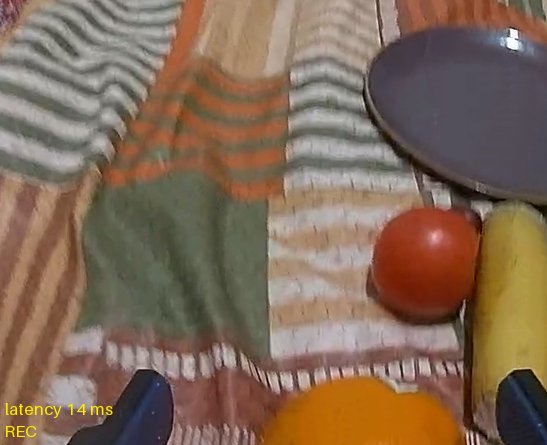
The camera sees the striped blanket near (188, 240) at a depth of 0.224 m.
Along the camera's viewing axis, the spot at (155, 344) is 0.197 m out.
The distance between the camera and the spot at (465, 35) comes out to 0.361 m.
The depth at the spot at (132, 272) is 0.219 m.
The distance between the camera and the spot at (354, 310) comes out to 0.214 m.
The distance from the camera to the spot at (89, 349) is 0.191 m.
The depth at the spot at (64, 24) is 0.348 m.
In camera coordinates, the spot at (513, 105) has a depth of 0.326 m.
